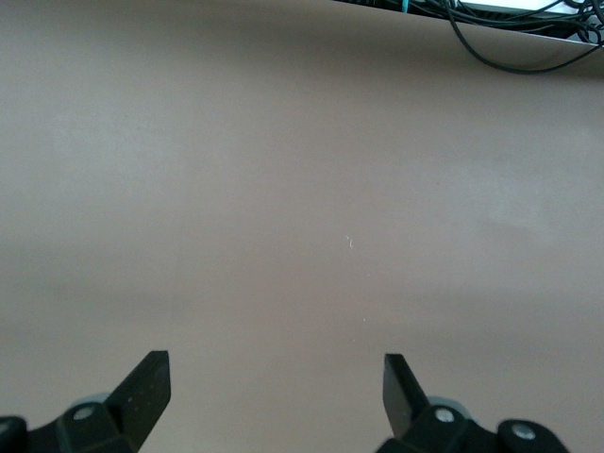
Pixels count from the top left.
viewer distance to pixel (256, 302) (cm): 56.8
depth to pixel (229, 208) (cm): 55.8
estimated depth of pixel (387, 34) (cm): 54.9
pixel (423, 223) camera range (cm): 56.6
